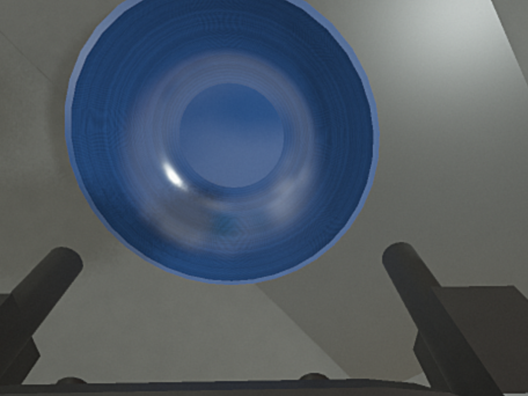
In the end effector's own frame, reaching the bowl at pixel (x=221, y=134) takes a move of 1.5 cm left, 1.1 cm up and 12.1 cm forward.
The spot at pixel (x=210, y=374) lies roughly 25.6 cm from the fingertips.
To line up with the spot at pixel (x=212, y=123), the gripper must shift left.
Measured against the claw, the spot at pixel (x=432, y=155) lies right.
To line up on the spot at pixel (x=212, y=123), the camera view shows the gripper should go up.
